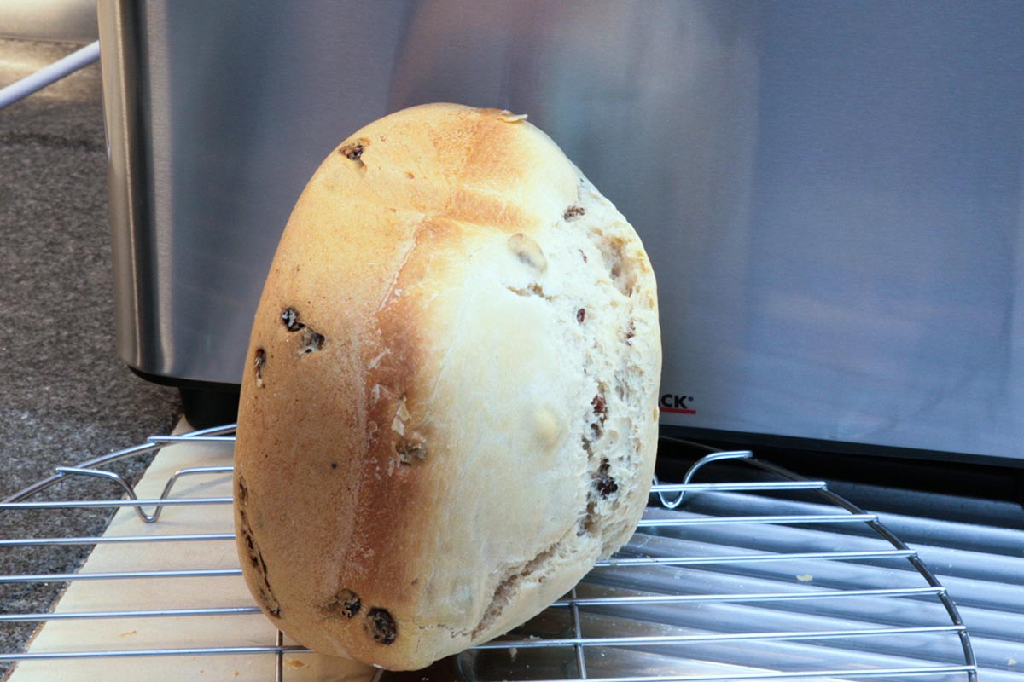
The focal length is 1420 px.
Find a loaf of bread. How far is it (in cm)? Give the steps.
Position in the image: (444, 390)
Opposite edges: (382, 665), (505, 112)
Size in the image = sqrt((505 - 382)**2 + (665 - 112)**2) = 567 px
True size ~ 18.5 cm
Depth = focal length * true size / size in the image = 1420 * 18.5 / 567 = 46.3 cm
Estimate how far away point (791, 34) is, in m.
0.540
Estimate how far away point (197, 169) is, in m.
0.576
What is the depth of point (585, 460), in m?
0.480
